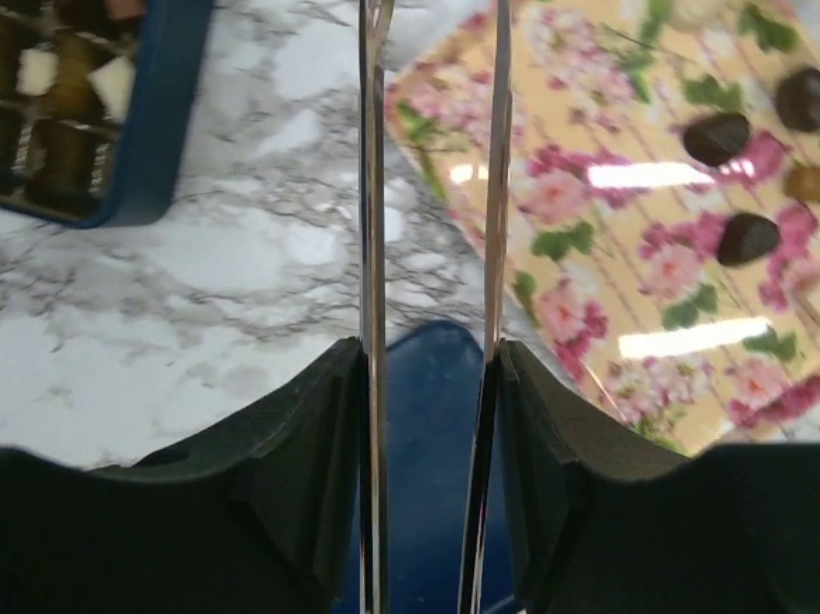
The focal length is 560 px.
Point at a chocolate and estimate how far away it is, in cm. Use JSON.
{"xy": [751, 236], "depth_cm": 30.5}
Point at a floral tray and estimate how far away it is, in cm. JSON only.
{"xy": [700, 352], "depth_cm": 33.1}
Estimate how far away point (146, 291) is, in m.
0.323
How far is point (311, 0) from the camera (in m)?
0.305
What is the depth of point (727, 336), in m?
0.330
